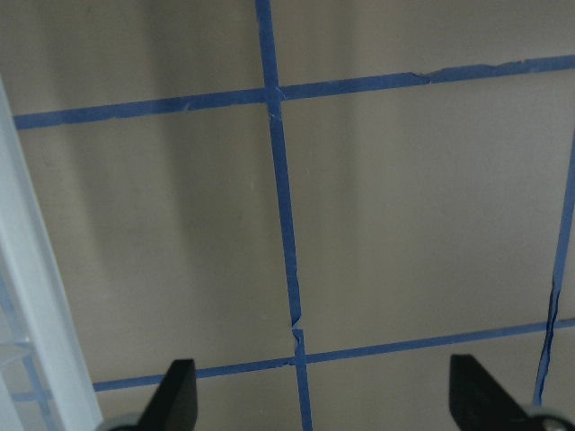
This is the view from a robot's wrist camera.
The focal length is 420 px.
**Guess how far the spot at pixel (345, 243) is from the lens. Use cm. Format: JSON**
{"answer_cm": 35.1}

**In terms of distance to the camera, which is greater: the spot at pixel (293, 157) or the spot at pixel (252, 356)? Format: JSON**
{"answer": "spot at pixel (252, 356)"}

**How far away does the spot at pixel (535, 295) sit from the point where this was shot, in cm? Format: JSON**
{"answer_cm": 38.5}

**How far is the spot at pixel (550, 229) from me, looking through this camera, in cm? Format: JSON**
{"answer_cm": 36.0}

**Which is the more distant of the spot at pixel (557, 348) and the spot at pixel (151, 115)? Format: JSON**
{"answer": "spot at pixel (557, 348)"}

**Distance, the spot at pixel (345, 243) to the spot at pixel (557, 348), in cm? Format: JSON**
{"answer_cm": 25.1}

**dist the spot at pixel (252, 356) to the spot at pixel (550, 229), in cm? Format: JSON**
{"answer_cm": 28.6}

